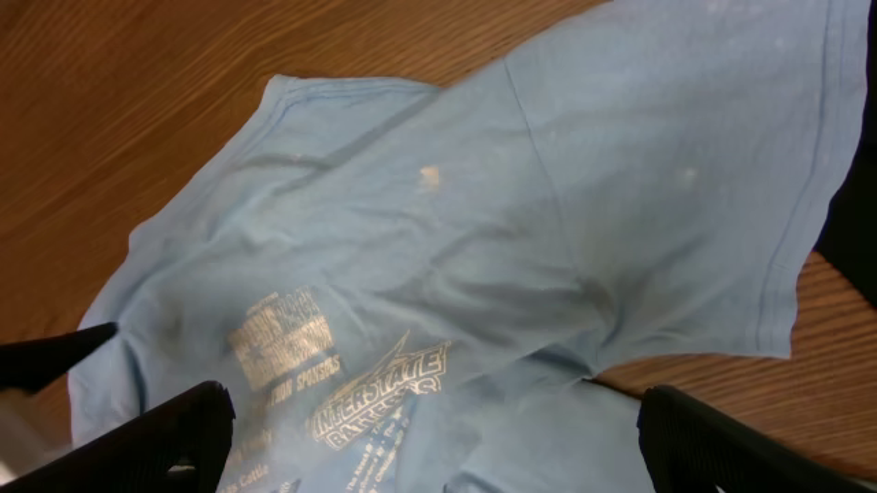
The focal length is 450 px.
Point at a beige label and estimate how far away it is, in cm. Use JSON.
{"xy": [284, 334], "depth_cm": 33.6}
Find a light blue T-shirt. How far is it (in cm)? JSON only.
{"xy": [430, 248], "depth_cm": 29.4}
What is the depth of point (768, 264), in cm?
23.7
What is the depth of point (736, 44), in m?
0.227
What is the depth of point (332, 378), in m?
0.325
